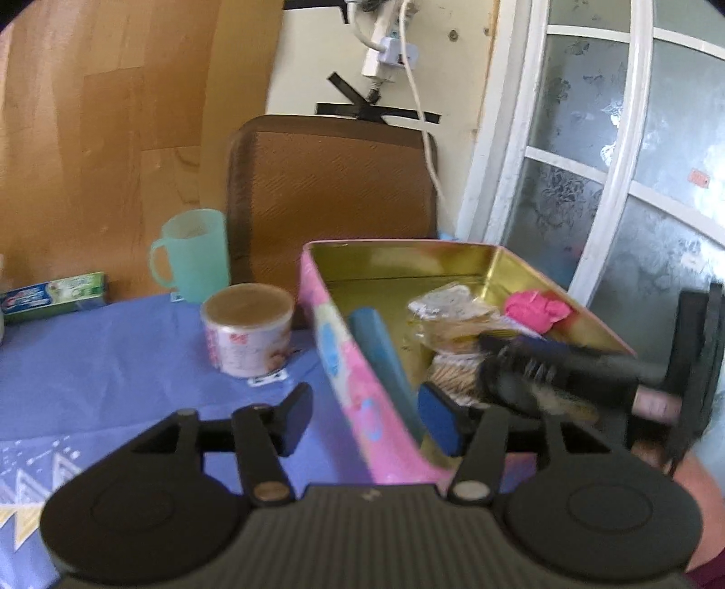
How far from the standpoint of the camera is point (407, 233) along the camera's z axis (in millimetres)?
601

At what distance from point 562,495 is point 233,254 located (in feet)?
1.598

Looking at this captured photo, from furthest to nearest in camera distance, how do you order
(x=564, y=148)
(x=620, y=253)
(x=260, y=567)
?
(x=564, y=148) > (x=620, y=253) > (x=260, y=567)

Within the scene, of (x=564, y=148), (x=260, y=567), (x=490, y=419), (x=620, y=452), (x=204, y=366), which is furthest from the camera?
(x=564, y=148)

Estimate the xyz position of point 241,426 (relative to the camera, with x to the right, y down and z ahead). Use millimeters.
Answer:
(-36, 32, 85)

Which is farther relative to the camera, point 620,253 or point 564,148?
point 564,148

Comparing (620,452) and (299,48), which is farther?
(299,48)

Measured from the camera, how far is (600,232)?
428mm

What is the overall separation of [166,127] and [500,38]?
0.624 metres

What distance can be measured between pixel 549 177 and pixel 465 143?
18.4cm

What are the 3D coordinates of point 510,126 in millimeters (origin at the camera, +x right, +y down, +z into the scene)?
(287, -375, 569)

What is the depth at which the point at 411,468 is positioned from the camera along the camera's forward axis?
17.2cm

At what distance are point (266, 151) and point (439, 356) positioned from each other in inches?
13.83

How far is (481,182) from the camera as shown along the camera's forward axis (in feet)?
2.061

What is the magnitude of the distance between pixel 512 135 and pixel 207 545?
73.1 centimetres

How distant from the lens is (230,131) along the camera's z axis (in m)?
0.393

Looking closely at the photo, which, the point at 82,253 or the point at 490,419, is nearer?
the point at 490,419

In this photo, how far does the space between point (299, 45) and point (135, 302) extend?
0.426 m

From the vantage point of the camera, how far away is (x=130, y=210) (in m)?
0.374

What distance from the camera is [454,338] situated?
0.298 m

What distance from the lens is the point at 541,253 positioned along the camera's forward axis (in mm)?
590

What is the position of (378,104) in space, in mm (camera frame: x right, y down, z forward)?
(13, -336, 478)

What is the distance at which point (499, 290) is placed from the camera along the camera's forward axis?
504mm
